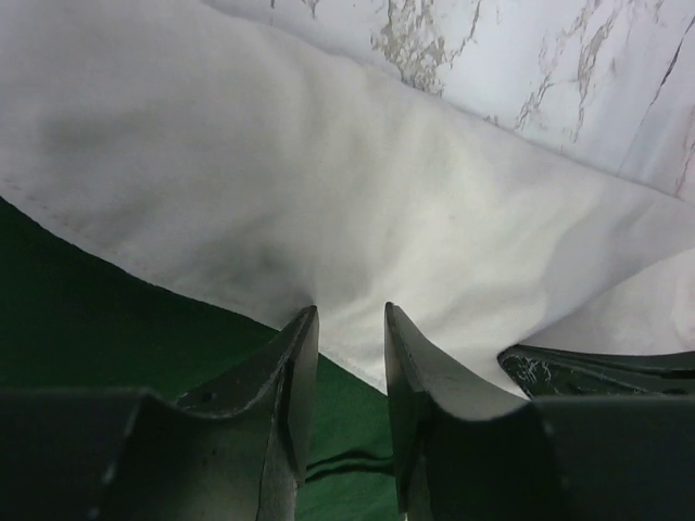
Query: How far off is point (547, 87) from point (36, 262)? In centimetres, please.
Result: ~19.0 centimetres
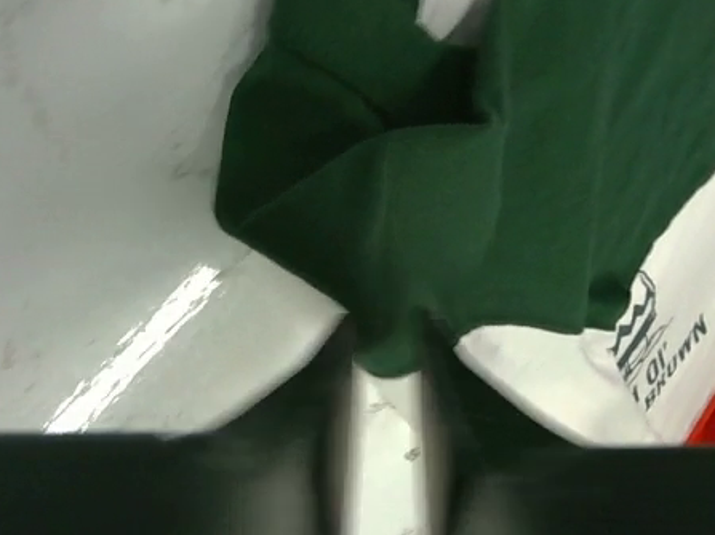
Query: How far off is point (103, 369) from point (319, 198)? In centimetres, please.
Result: ~6.5 centimetres
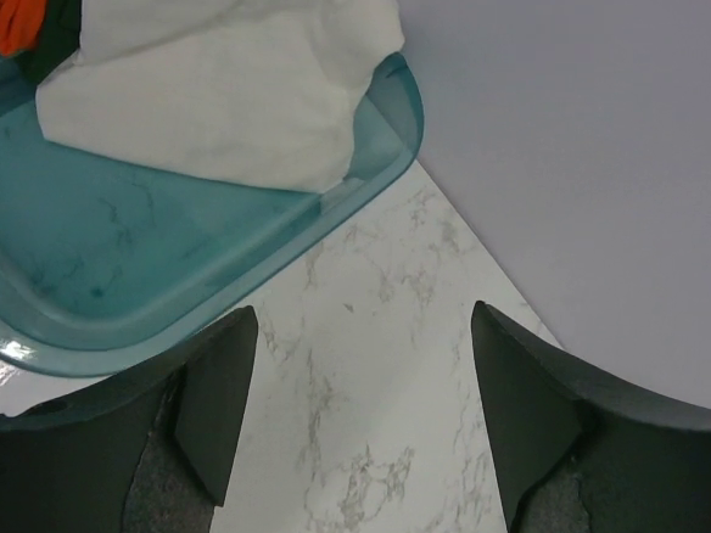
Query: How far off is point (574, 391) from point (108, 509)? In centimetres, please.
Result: ~7.5 centimetres
